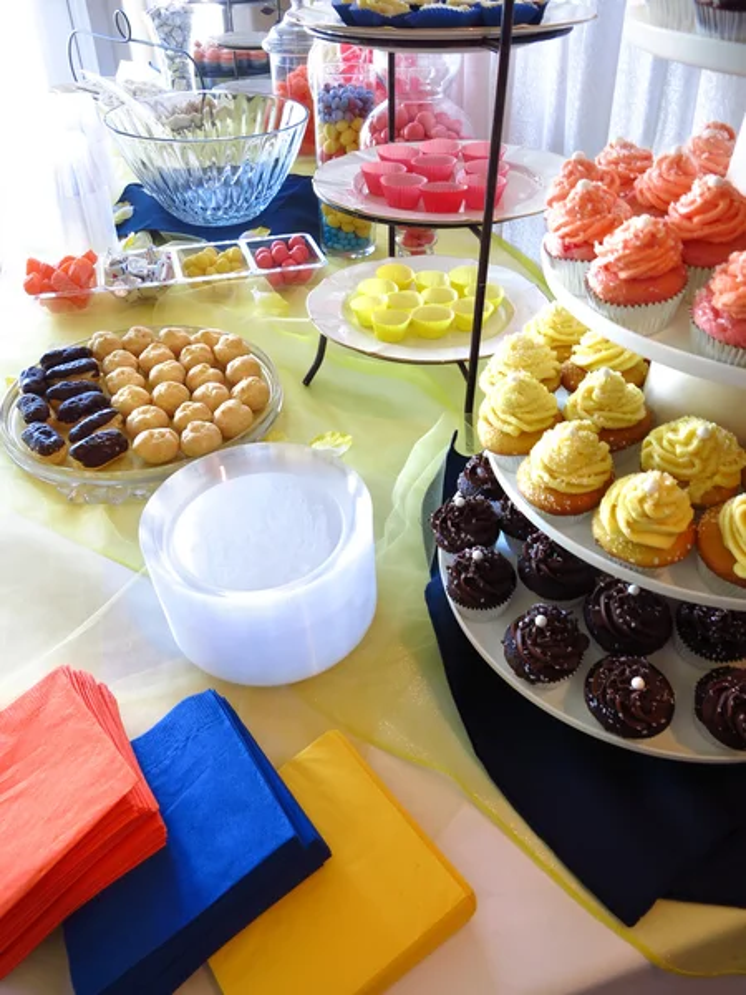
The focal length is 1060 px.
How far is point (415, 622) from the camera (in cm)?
89.6
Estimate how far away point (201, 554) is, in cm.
83.3
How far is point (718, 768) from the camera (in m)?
0.753
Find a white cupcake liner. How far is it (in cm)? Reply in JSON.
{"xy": [637, 312], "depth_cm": 68.4}
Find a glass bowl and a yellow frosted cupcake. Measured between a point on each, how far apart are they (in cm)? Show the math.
Glass bowl: at (211, 151), depth: about 141.9 cm
Yellow frosted cupcake: at (645, 521), depth: about 69.2 cm
Offset across the image: about 61.8 cm
Depth offset = 141.9 - 69.2 = 72.7 cm
Distance = sqrt(offset across the image^2 + depth offset^2) = sqrt(61.8^2 + 72.7^2) = 95.4 cm
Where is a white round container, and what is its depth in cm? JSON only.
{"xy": [262, 561], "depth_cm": 82.4}
